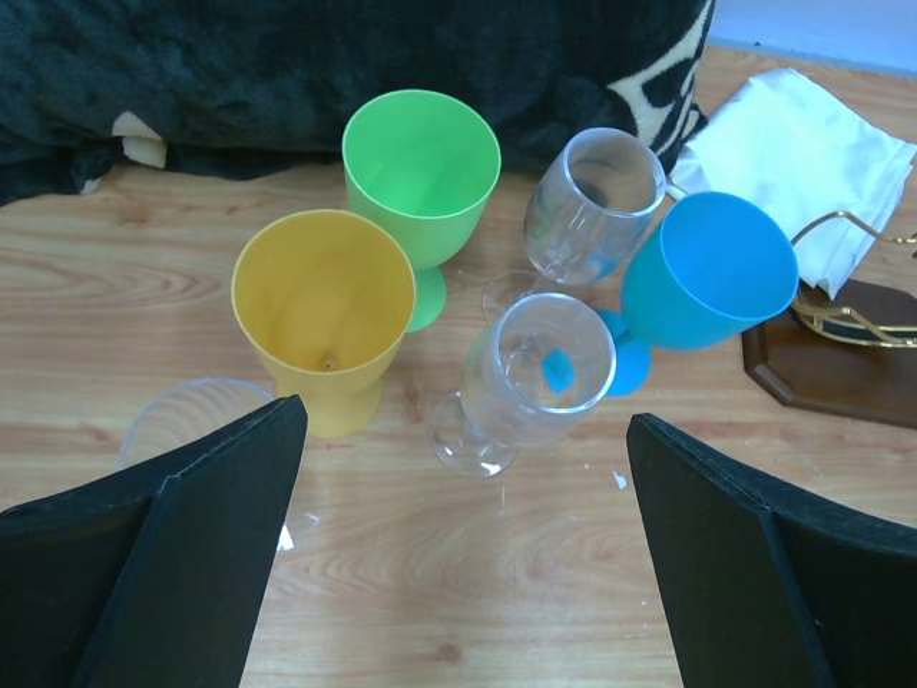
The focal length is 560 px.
Query: After rotating the picture a whole turn, is the yellow cup at pixel <323, 283> on the left or right of the blue cup at pixel <714, 273>?
Result: left
Query: Which side of the yellow cup at pixel <323, 283> would I tap, right or left as seen in the image, to move it farther from the blue cup at pixel <714, 273>?
Result: right
